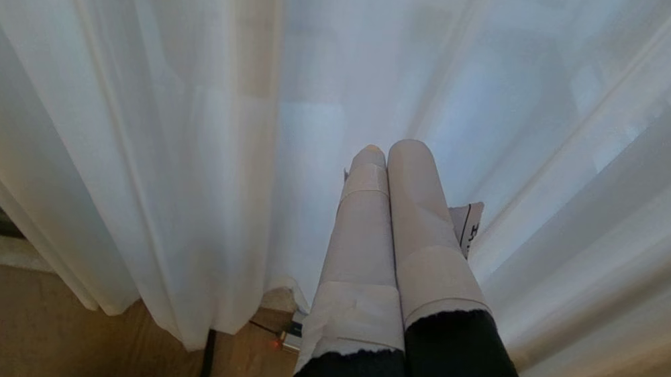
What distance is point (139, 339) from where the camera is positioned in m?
1.067

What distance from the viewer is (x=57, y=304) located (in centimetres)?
108.4

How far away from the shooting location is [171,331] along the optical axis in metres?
1.068

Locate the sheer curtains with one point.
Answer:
[154, 113]

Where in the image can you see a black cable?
(207, 365)

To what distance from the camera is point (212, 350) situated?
1076 mm

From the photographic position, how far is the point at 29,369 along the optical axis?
1003 millimetres

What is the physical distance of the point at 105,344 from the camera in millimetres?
1050

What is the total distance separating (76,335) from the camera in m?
1.052

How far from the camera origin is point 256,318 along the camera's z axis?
3.703ft
